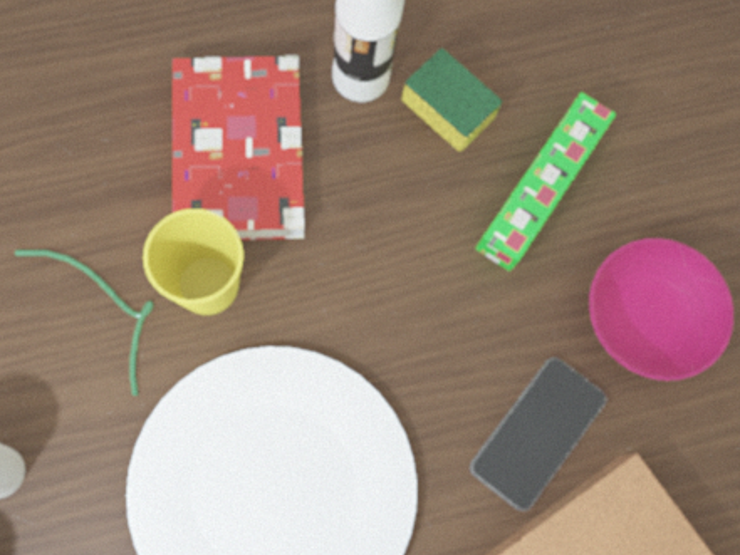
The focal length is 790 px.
Estimate how far from the lens the point at (171,202) is. (in cm) Round it.

~80 cm

What's the 3D distance the book seen at (239,143) to the plate seen at (270,493) (cm)? Round it.

~35 cm

Tell me the distance from the camera to the book seen at (239,143). (in cm) Round it.

~79 cm

Is the phone seen at (537,433) more than 100 cm from where the picture was taken? True or false?

false

Are the camera and the plate seen at (270,493) more than 42 cm apart? True or false?

true

